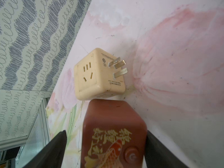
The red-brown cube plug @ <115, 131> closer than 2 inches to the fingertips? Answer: Yes.
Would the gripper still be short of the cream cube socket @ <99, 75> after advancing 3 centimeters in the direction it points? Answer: Yes.
